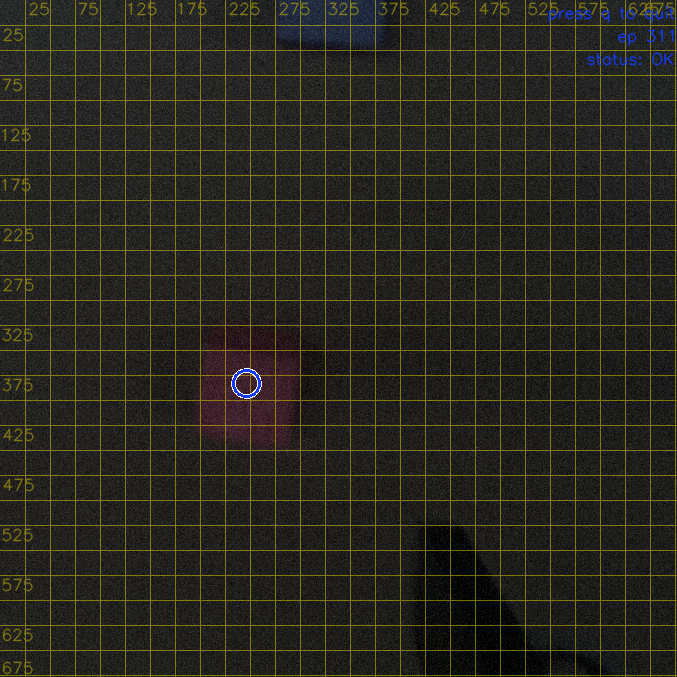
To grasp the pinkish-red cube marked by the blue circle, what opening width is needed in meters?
It measures about 0.06 m.
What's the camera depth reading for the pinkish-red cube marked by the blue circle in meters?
Looks like 0.56 m.
